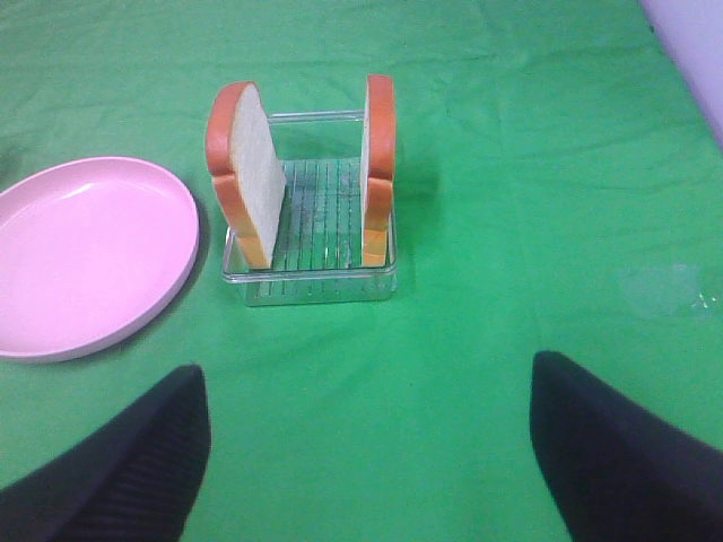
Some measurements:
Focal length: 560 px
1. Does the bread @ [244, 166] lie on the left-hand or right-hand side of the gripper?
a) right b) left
b
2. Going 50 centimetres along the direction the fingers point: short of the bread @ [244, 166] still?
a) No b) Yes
a
